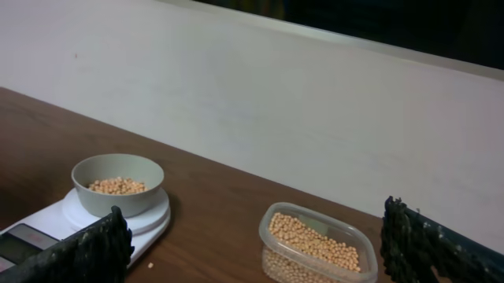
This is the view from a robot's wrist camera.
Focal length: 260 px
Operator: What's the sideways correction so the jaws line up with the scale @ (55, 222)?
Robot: Roughly 254 mm left.
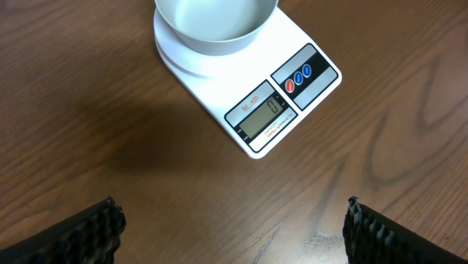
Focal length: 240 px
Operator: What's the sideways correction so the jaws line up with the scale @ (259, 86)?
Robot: Roughly 27 mm right.
